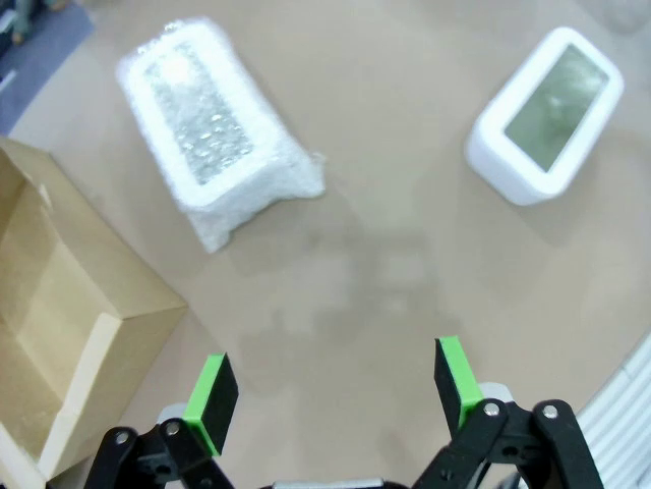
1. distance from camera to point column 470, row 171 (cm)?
25.0 centimeters.
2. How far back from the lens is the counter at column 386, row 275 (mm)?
254 millimeters.
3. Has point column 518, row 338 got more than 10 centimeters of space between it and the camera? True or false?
True.
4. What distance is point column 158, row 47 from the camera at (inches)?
8.8 inches.
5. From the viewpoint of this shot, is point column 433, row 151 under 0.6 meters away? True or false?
True.
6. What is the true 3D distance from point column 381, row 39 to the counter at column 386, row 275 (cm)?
18.7 centimeters.
